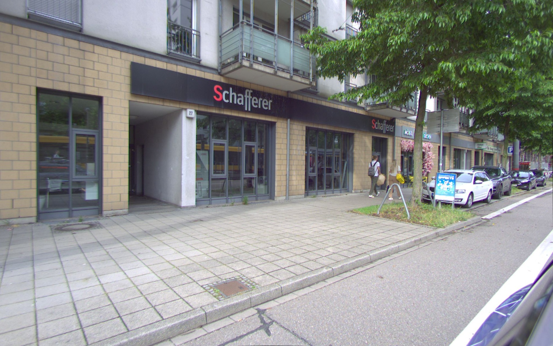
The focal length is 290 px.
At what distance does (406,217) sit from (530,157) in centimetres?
4659

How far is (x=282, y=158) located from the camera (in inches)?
446

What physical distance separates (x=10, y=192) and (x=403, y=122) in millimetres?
18382

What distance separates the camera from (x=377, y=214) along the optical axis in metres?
8.56

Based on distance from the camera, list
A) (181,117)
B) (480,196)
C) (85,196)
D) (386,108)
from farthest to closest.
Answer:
(386,108)
(480,196)
(181,117)
(85,196)

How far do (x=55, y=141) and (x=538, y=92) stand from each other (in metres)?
27.7

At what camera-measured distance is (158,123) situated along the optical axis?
1032 centimetres

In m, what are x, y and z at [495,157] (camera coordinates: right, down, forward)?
(25.48, -1.32, 32.71)

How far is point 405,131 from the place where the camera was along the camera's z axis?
17832 mm

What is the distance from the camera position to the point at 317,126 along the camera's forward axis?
502 inches

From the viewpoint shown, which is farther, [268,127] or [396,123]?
[396,123]

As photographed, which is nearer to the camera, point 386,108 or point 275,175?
point 275,175

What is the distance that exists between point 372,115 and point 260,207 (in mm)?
9086

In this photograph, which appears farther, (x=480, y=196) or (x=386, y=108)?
(x=386, y=108)

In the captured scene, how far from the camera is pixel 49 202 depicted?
27.8 feet

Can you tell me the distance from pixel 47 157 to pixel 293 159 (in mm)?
8356

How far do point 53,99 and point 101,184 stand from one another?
8.56 feet

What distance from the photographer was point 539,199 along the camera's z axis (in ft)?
47.2

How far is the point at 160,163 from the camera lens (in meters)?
10.2

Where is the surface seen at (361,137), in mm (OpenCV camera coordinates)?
(4602, -1582, 14841)

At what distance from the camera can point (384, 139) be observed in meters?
17.0

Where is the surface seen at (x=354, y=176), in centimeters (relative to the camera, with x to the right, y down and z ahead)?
(416, 36, 1464)

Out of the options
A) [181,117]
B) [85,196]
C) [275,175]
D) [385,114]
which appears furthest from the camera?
[385,114]
